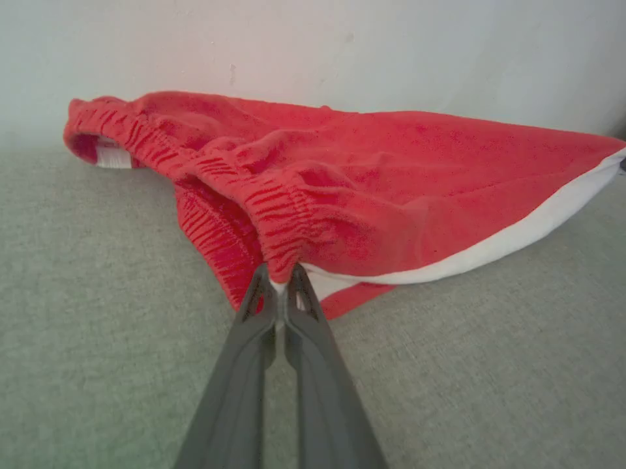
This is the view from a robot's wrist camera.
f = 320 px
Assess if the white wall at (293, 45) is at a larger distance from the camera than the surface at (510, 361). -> Yes
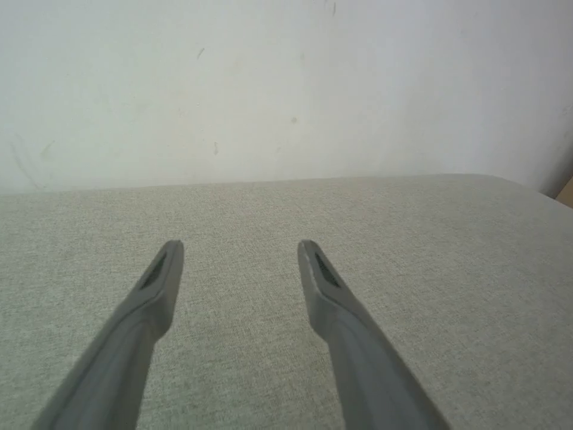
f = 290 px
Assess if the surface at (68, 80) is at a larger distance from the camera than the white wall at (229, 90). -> No
